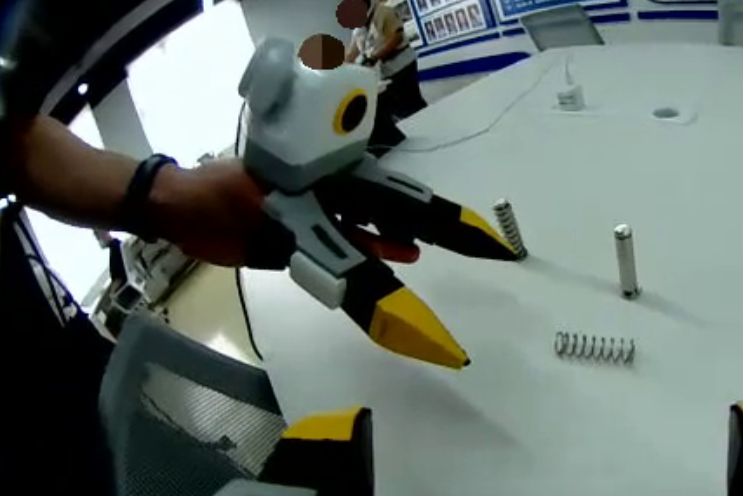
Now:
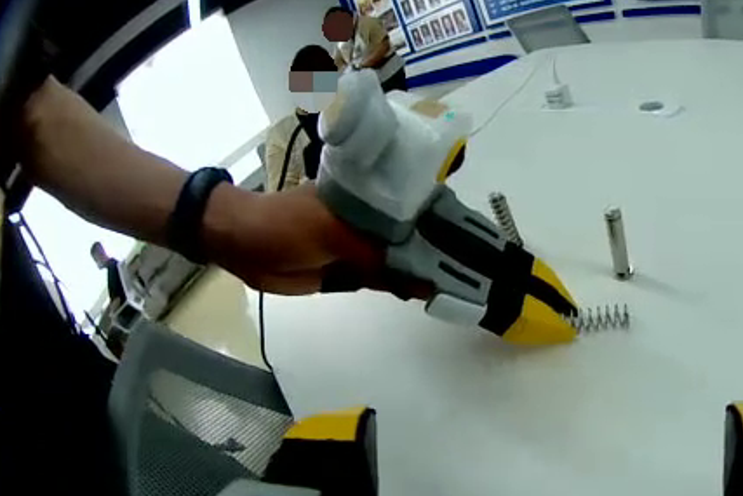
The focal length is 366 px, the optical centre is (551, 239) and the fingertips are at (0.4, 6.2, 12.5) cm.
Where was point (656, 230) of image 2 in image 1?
[666, 247]
